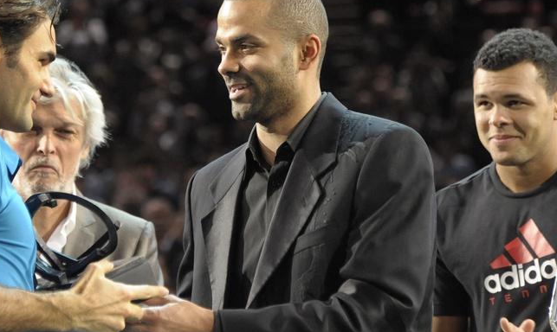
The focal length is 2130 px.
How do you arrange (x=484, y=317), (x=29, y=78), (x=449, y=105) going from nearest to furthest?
(x=29, y=78) < (x=484, y=317) < (x=449, y=105)

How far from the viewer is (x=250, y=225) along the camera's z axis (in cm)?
572

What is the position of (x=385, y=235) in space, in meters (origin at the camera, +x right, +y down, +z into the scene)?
(0.26, 0.17, 5.21)

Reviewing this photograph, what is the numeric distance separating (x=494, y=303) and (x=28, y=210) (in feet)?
7.26

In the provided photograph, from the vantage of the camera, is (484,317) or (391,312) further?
(484,317)

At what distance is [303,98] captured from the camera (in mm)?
5809

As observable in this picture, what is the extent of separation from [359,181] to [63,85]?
2.57 m

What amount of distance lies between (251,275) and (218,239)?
0.26 m

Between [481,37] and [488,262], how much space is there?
1483 centimetres

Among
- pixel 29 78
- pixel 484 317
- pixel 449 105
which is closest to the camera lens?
pixel 29 78

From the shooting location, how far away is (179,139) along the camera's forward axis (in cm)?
2097

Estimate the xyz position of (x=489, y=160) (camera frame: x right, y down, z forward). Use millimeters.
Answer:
(1897, -51, 19196)

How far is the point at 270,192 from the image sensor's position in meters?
5.74

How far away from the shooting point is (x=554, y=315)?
662 centimetres

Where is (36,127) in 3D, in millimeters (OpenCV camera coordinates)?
(-852, -136, 7508)

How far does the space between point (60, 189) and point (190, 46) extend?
52.6 feet

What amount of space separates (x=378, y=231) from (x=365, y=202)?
0.41 ft

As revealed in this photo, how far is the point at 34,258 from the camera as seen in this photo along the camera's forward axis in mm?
5020

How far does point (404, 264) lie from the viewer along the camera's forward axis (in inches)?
205

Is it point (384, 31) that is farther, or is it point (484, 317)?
point (384, 31)

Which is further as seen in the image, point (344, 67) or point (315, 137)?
point (344, 67)

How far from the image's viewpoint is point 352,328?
5.04 m

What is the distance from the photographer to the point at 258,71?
18.6 feet
